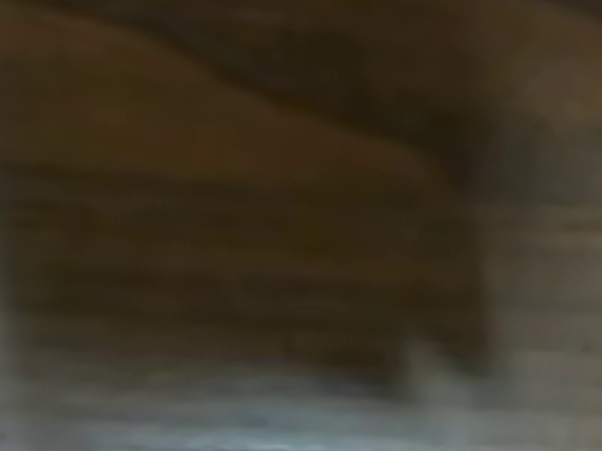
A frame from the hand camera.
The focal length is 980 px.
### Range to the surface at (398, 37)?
It's about 0.11m away.

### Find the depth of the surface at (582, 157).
About 0.11m.

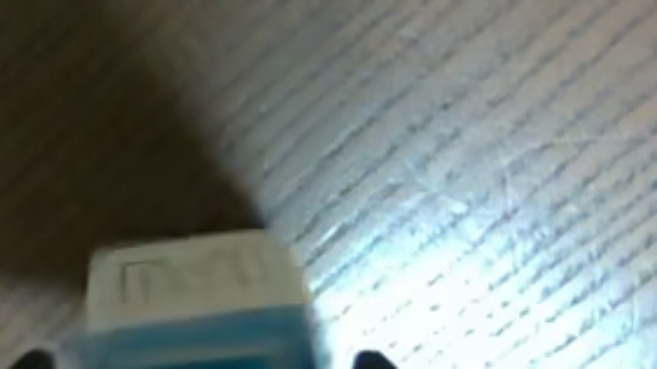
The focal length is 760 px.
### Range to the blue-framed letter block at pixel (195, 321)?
It's about 0.09m away.

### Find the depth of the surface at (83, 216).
About 0.12m.

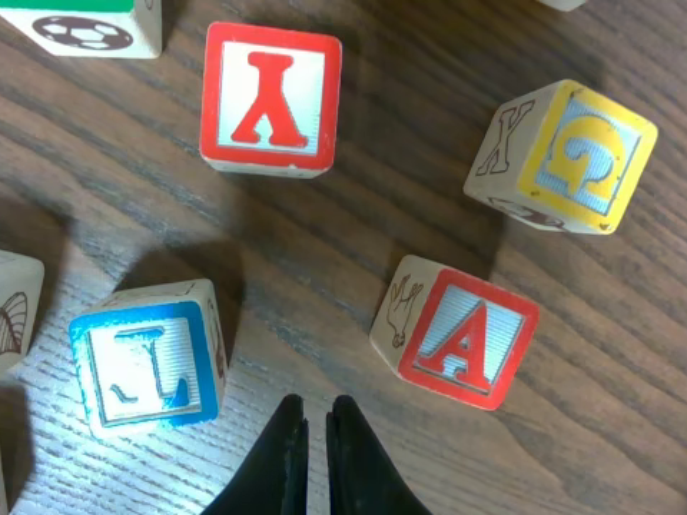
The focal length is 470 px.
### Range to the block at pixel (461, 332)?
It's about 0.12m away.

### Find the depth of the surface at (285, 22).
About 0.13m.

